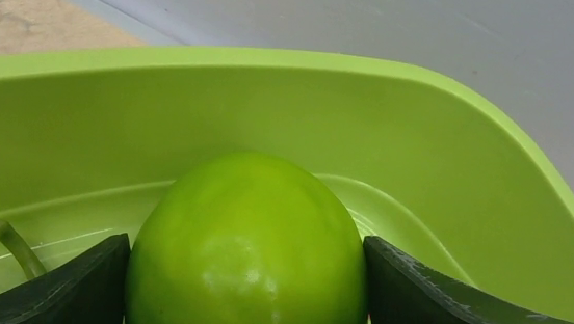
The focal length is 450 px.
> What's the distance to point (x=319, y=157) from the camera position? Give it in cm.
20.5 cm
> What's the distance to the glossy green toy apple at (x=248, y=244) from the camera position? Give it in cm.
10.8 cm
> What's the distance to point (x=196, y=184) from the camera position? Give it in cm.
12.5 cm
